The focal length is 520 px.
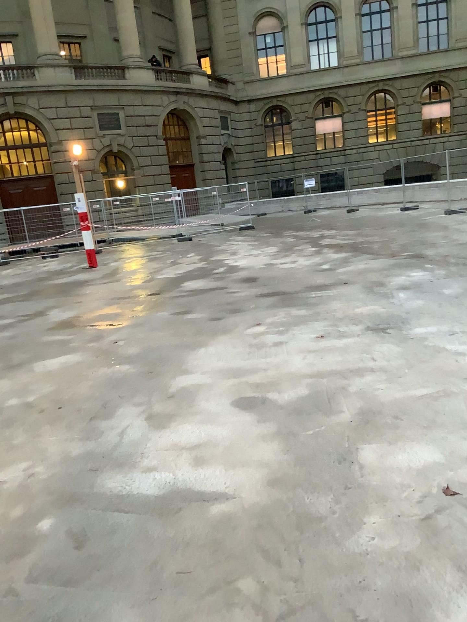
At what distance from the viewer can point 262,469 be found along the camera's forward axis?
2.76m

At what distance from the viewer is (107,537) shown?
2389 millimetres

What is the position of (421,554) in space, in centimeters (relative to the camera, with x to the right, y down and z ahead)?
(74, 99, 204)

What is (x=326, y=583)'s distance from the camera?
196 cm

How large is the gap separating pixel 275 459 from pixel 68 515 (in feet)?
3.63

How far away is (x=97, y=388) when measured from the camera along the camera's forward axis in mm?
4180

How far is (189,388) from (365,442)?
1.53m

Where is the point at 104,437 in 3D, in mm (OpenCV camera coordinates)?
(-827, 863, 3340)

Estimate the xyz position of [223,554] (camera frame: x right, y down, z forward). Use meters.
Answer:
(-0.04, 1.06, 2.19)

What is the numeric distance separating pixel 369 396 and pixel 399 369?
0.52 m

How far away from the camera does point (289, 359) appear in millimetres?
4336

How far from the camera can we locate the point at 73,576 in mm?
2168

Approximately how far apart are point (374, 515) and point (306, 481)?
1.34ft

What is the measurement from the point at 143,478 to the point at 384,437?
1354 millimetres

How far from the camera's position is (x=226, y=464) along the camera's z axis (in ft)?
9.37

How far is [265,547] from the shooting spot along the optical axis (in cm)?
220

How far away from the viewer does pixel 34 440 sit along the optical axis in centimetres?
345
